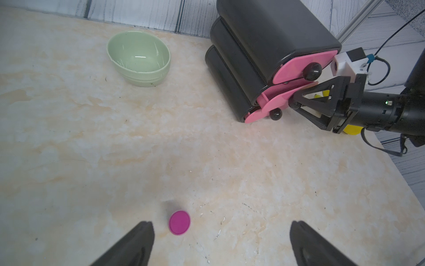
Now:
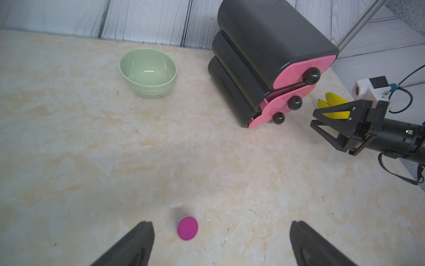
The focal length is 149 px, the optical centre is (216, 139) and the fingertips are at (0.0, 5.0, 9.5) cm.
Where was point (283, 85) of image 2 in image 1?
[283, 79]
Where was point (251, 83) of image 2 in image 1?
[249, 75]
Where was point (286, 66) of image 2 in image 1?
[287, 60]
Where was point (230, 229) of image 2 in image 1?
[224, 224]
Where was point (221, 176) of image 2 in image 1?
[215, 169]
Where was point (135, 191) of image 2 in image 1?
[124, 184]
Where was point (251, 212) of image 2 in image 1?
[245, 206]
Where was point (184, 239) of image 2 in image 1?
[176, 233]
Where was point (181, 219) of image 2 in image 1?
[173, 213]
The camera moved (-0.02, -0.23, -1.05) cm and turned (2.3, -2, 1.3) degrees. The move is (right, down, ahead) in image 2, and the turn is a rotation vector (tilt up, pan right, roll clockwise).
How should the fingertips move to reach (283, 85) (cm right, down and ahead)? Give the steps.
In image 1: (283, 79)
Lens distortion: small
With the camera's turn undone = (283, 79) rotated by (-2.3, 2, -1.3) degrees = (287, 83)
Parallax in x = 287 - 283 = 4 px, too small to triangulate
Estimated depth ≈ 27.3 cm
Right of the camera ≈ 12.3 cm
Down from the camera ≈ -9.4 cm
From the fingertips = (right, down, depth) - fingertips = (12.3, -9.4, 27.3) - (0.0, 5.0, 9.5) = (12.3, -14.4, 17.8) cm
Would closing now pinch that exact spot? no
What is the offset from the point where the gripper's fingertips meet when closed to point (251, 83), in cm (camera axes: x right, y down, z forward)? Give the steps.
In image 1: (249, 75)
Lens distortion: small
With the camera's turn undone = (249, 75) rotated by (-2.3, 2, -1.3) degrees = (253, 81)
Parallax in x = 253 - 251 = 2 px, too small to triangulate
Estimated depth ≈ 29.8 cm
Right of the camera ≈ 7.1 cm
Down from the camera ≈ -10.6 cm
From the fingertips = (right, down, depth) - fingertips = (7.1, -10.6, 29.8) - (0.0, 5.0, 9.5) = (7.1, -15.6, 20.3) cm
Would closing now pinch that exact spot? no
